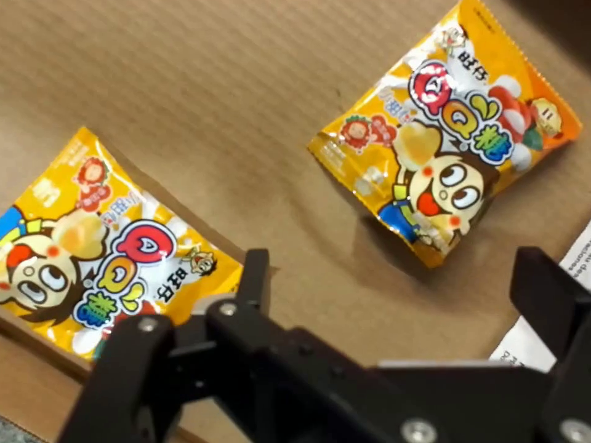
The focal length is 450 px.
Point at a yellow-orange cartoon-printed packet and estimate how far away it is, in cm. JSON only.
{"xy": [462, 117], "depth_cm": 21.9}
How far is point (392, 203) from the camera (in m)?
0.223
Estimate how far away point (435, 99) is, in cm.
21.8
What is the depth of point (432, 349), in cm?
24.7
